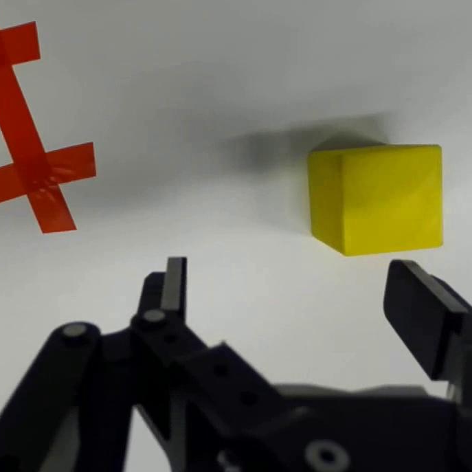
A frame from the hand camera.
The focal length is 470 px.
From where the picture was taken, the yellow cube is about 22.0 cm away.
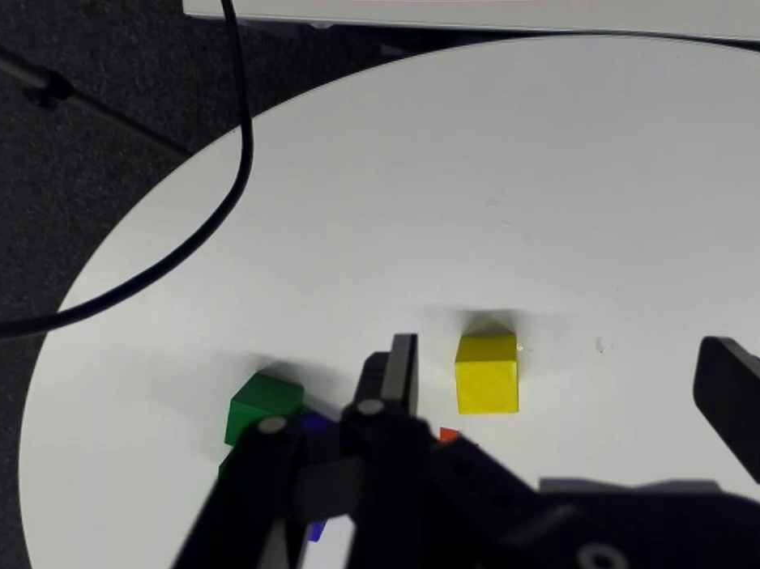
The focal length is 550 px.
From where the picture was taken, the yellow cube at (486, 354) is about 45.2 cm away.
